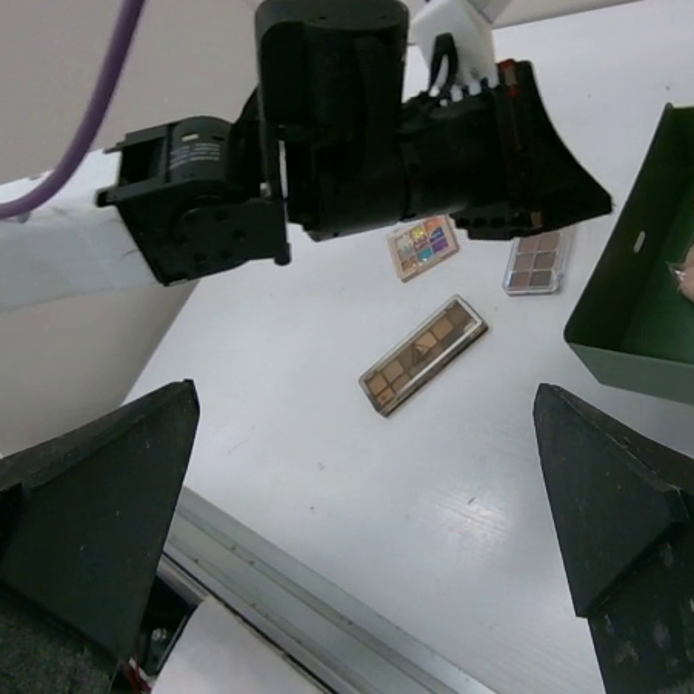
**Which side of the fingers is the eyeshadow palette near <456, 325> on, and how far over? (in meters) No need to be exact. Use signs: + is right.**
0.07

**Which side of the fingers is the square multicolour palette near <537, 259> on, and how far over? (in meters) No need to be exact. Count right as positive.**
0.14

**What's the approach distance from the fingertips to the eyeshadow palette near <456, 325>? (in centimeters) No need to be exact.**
28

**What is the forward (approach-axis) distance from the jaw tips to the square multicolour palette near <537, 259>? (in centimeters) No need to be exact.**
32

